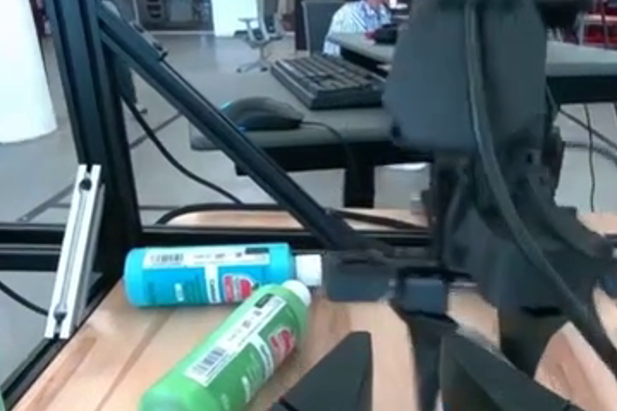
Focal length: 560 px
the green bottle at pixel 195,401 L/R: left
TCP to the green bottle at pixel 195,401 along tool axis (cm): 16.7
